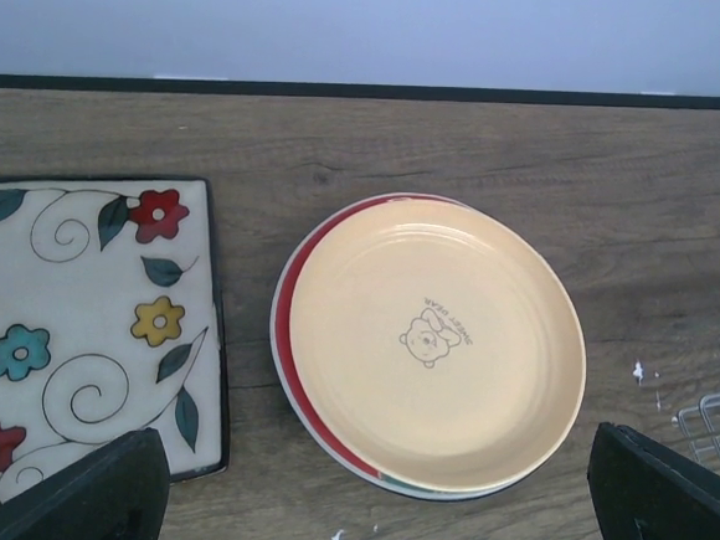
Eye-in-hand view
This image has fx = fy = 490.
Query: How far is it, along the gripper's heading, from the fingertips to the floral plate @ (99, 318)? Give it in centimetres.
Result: Estimated 20.0cm.
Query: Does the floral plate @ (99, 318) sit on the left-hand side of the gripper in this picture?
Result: yep
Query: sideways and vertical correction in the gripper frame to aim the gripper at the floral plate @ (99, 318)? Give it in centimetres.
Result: Move the gripper 17.9cm left and 8.2cm down.
